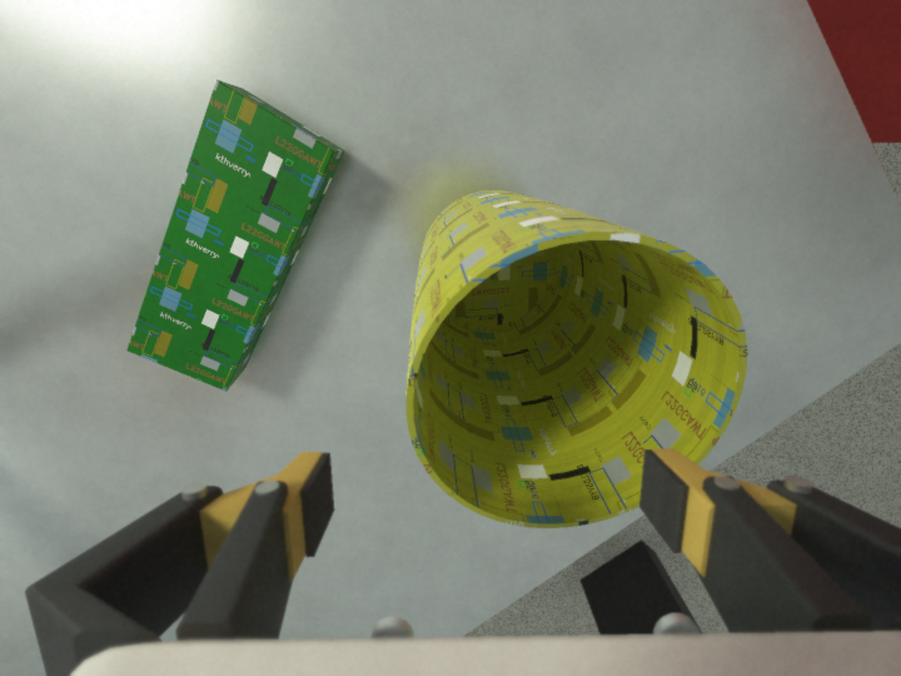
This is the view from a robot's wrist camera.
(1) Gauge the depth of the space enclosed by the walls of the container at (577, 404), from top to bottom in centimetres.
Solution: 21
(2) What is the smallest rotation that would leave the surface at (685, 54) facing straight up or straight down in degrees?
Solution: 0
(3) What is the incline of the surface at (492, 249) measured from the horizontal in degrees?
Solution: 90
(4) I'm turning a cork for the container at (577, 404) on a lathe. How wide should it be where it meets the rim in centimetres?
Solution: 12
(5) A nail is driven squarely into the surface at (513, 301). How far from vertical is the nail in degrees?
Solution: 0
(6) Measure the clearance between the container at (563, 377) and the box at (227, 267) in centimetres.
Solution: 8
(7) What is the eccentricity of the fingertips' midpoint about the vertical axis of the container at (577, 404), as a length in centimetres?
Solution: 4
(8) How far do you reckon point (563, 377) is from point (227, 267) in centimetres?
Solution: 25
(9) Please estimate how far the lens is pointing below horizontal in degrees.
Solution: 65
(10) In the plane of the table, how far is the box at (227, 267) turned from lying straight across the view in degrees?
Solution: 59
